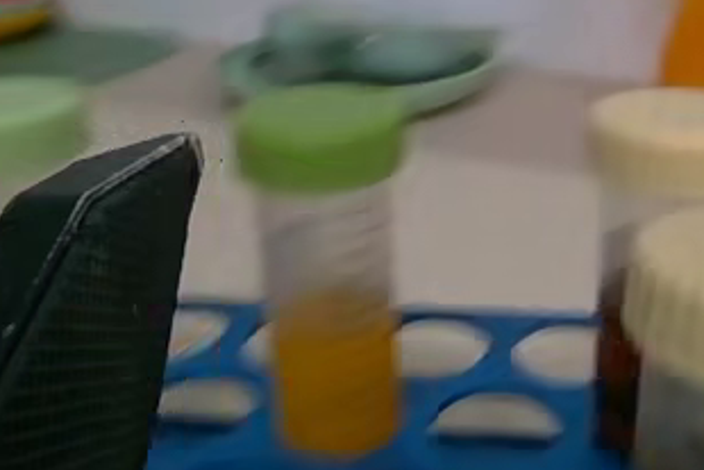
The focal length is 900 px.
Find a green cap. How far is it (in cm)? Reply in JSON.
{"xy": [314, 139], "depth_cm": 17.2}
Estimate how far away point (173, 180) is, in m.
0.091
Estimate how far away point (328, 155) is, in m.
0.173
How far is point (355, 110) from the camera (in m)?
0.178
